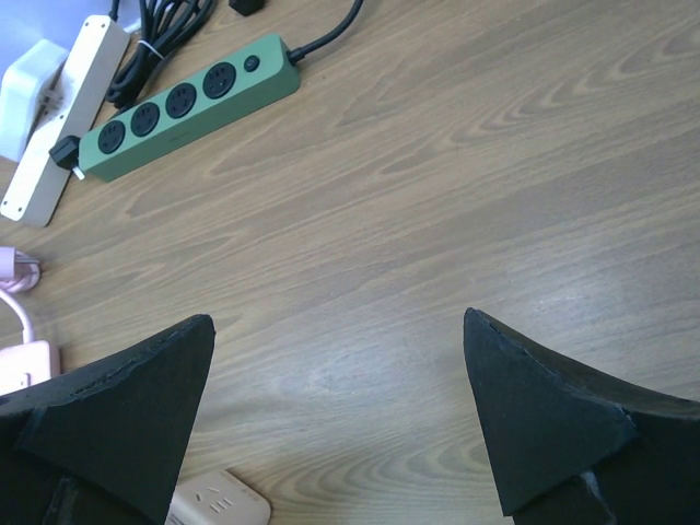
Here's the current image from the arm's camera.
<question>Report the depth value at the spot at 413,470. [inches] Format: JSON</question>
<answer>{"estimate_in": 10.9}</answer>
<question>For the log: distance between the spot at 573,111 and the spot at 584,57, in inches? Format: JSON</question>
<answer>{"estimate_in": 1.6}</answer>
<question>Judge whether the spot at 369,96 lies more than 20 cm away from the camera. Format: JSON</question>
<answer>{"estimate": true}</answer>
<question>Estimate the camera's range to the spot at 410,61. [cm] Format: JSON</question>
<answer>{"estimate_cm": 35.2}</answer>
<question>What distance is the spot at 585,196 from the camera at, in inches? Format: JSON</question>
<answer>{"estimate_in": 10.9}</answer>
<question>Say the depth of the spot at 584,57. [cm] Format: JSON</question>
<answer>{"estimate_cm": 29.9}</answer>
